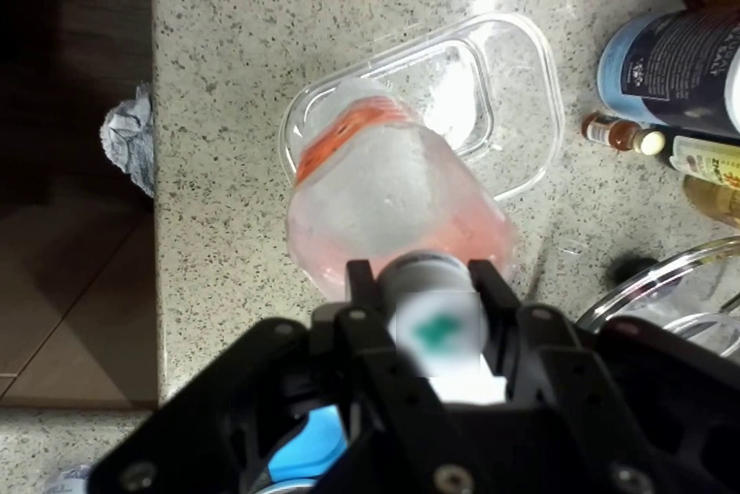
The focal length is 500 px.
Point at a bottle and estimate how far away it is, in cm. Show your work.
Pixel: (617, 132)
Opposite edges: (582, 124), (663, 145)
Apparent span = √((663 − 582)² + (145 − 124)²) = 84 px
Physical span ≈ 7.0 cm
Depth = focal length × physical span ÷ apparent span = 500 × 7.0 ÷ 84 = 41.7 cm
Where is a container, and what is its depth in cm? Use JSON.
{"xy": [681, 67], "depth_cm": 34.7}
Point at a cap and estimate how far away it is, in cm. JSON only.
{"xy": [647, 145], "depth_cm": 38.1}
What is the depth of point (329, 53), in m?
0.40
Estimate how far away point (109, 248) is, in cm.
98.6
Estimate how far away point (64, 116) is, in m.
1.19
